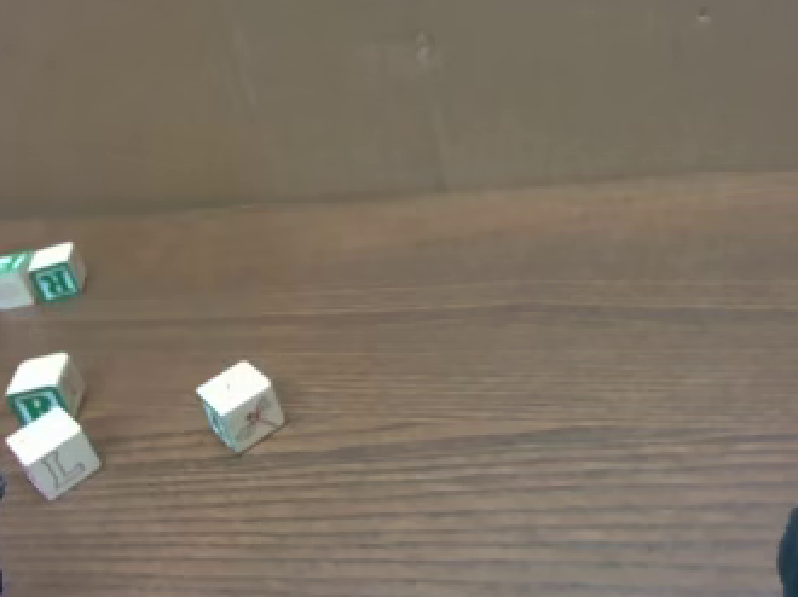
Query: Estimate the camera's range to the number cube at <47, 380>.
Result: about 44.2 centimeters
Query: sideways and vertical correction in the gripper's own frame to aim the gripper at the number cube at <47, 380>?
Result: 20.7 centimeters to the left, 18.2 centimeters down
